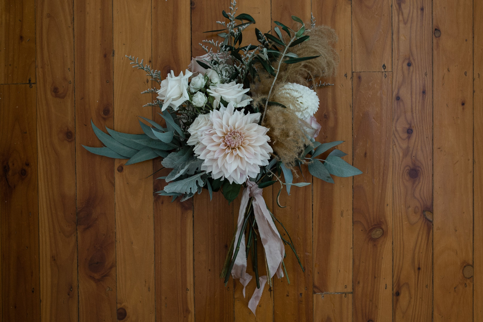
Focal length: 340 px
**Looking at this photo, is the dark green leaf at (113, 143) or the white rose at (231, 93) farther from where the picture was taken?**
dark green leaf

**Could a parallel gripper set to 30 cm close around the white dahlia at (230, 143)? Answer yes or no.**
yes

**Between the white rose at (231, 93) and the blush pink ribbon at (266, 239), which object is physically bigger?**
blush pink ribbon

